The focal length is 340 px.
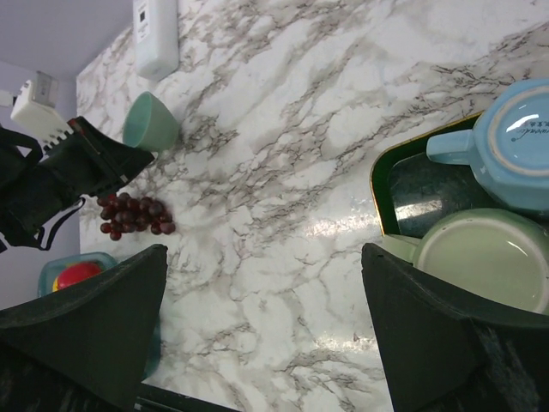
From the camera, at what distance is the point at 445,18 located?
310mm

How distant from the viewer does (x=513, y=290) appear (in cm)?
19.3

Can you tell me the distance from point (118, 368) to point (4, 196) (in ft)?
1.078

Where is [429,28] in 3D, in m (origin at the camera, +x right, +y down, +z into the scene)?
(0.146, -0.171, 0.318)

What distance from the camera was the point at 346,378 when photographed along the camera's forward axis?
14.01 inches

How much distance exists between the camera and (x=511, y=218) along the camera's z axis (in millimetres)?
202

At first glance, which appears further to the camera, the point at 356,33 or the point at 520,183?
the point at 356,33

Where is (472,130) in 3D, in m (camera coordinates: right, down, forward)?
(0.119, -0.047, 0.204)

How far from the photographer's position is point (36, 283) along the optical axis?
2.419 ft

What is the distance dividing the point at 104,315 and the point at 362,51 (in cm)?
36.1

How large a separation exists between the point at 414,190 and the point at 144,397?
584 mm

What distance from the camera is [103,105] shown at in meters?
0.748

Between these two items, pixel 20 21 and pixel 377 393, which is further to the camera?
pixel 20 21

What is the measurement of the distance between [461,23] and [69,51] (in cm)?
82.0

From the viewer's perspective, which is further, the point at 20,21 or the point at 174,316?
the point at 20,21

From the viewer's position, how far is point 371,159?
350 mm

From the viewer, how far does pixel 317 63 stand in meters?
0.396
